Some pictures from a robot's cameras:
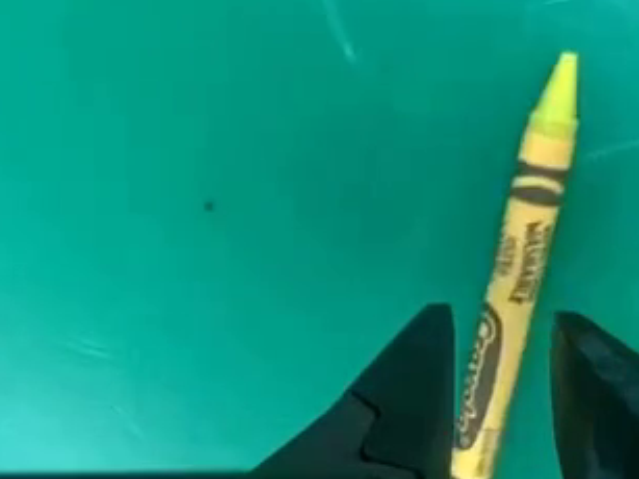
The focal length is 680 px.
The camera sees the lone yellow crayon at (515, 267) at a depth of 0.11 meters.
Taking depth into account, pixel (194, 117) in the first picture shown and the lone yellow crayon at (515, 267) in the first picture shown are 0.06 meters apart.
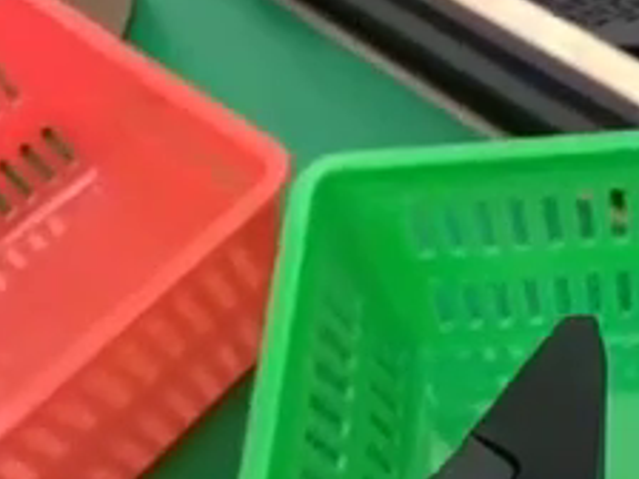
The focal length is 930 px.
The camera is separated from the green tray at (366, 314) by 0.20 meters.
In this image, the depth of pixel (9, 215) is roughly 0.28 meters.
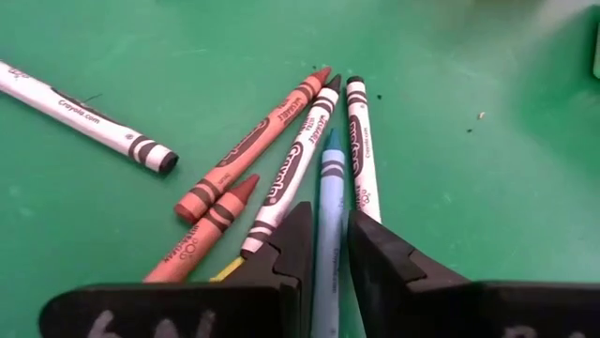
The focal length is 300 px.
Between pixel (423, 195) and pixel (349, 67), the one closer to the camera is pixel (423, 195).
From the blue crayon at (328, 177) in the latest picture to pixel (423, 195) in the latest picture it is 0.05 meters.
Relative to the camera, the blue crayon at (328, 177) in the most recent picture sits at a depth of 0.11 meters.
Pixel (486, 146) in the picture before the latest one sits 0.18 meters from the camera.
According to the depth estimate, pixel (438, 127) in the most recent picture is 0.15 meters from the camera.
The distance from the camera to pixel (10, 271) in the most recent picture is 0.08 meters.
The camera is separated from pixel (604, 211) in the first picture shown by 0.11 meters.
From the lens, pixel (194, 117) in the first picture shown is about 0.12 meters away.
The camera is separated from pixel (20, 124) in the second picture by 0.27 meters.
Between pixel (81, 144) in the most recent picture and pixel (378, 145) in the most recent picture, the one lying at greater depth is pixel (378, 145) in the most recent picture.
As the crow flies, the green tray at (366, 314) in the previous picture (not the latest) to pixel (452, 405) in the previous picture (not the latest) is 0.03 meters.
